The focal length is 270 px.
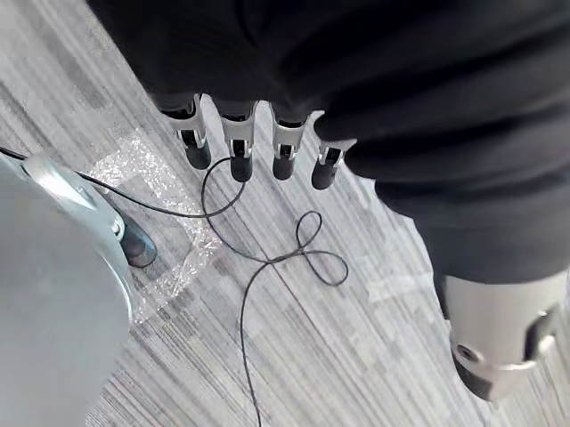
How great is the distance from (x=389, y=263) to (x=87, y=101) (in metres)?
0.82

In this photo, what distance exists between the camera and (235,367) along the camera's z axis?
607mm

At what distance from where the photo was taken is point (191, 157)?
0.17 meters

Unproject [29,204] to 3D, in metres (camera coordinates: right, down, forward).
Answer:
(-0.191, -0.014, 0.196)

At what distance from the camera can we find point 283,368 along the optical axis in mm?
656

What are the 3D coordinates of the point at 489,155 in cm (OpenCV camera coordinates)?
(4.6, -1.6, 6.2)

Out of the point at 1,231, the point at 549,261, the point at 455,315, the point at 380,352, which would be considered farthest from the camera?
the point at 380,352

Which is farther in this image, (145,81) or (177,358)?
(177,358)

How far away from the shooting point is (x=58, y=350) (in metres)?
0.18

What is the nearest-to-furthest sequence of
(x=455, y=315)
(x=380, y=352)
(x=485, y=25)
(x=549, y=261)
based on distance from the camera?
(x=485, y=25) → (x=549, y=261) → (x=455, y=315) → (x=380, y=352)

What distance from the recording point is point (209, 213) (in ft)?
1.91

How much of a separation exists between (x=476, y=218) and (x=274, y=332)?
0.64m

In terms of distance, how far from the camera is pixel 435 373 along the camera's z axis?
872mm

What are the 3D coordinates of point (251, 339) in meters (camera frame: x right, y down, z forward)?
(-0.093, 0.271, 0.625)

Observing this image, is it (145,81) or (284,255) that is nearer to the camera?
(145,81)

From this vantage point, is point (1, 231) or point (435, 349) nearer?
point (1, 231)

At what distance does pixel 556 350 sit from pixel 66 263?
5.922 ft

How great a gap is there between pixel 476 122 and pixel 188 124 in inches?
4.41

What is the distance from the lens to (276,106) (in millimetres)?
87

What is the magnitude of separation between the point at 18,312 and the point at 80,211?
0.453 ft

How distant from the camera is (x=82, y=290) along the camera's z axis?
0.20m

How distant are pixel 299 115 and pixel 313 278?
639 mm

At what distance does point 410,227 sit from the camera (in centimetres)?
84.9
